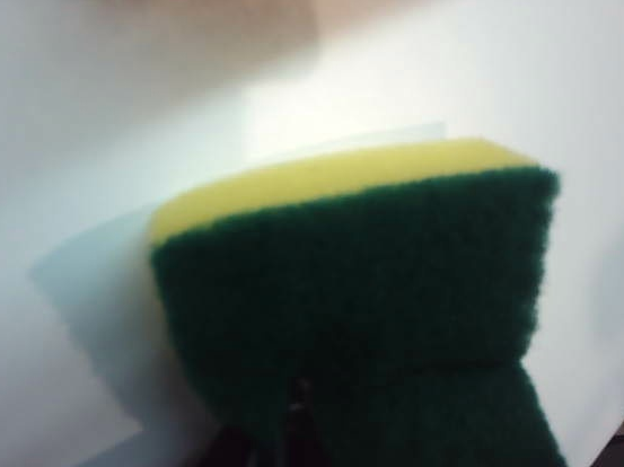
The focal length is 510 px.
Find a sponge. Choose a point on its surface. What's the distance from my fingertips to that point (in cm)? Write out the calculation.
Where the fingertips would meet: pixel (273, 402), depth ≈ 9.5 cm
Sponge: pixel (375, 274), depth ≈ 8.1 cm
Forward = object depth - fingertip depth = 8.1 - 9.5 = -1.4 cm
Right of the fingertips ≈ 1.7 cm
Down from the fingertips ≈ -2.6 cm
Straight-line distance = sqrt(forward^2 + right^2 + down^2) = sqrt((-1.4)^2 + 1.7^2 + (-2.6)^2) = 3.4 cm
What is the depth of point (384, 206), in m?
0.083
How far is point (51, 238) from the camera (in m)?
0.087
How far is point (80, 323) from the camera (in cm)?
9.0
